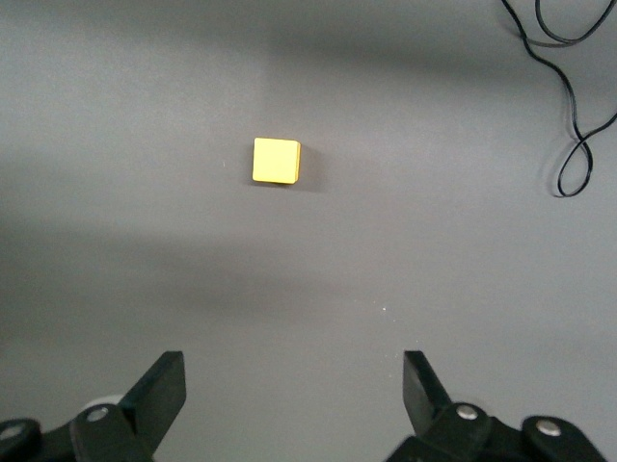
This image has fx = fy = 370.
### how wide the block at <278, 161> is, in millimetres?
56 millimeters

